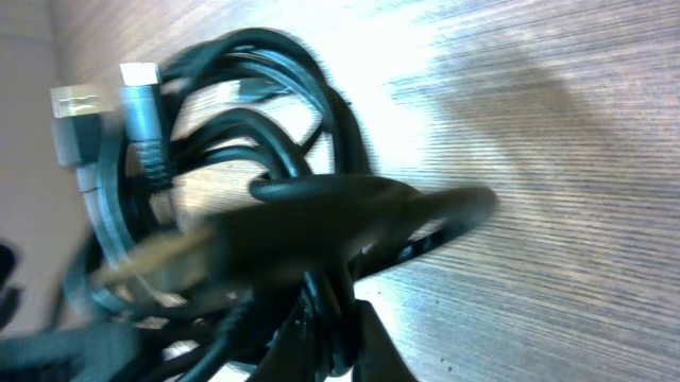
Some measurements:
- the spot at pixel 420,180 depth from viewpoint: 204 mm
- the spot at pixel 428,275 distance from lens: 210 mm
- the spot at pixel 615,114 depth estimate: 143 mm
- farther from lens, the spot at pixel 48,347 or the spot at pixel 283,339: the spot at pixel 48,347
